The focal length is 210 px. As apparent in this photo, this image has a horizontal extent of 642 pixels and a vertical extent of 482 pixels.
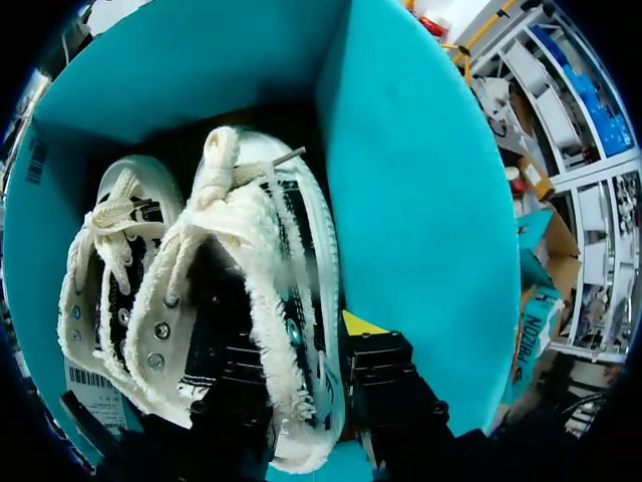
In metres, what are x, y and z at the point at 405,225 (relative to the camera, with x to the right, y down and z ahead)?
(0.034, -0.005, 0.081)

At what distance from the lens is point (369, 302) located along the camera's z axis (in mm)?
119

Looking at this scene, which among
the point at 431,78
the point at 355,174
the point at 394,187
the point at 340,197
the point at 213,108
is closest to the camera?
the point at 431,78

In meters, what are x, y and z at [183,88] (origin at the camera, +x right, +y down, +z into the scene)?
(-0.119, -0.129, 0.119)

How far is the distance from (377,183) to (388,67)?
0.185 ft

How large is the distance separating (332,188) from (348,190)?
0.027 meters

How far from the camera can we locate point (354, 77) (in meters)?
0.094

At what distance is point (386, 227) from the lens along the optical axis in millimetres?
95

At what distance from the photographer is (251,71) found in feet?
0.425

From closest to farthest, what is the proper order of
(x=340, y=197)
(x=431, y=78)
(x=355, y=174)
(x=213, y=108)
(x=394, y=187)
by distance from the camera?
(x=431, y=78)
(x=394, y=187)
(x=355, y=174)
(x=340, y=197)
(x=213, y=108)

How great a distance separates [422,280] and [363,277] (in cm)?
5.2

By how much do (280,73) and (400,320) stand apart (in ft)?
0.665

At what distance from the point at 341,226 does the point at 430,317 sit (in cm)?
9.1

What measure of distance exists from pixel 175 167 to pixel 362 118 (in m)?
0.182

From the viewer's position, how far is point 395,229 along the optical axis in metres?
0.089

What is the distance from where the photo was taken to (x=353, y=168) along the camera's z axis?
11.8 cm

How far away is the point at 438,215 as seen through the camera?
0.207 feet

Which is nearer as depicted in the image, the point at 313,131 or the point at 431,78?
the point at 431,78

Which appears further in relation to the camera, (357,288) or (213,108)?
(213,108)

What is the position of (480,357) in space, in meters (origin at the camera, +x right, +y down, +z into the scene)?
(0.052, 0.039, 0.046)

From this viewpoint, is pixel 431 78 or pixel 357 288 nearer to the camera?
pixel 431 78

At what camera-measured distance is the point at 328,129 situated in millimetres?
146

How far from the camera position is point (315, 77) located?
15.4 centimetres
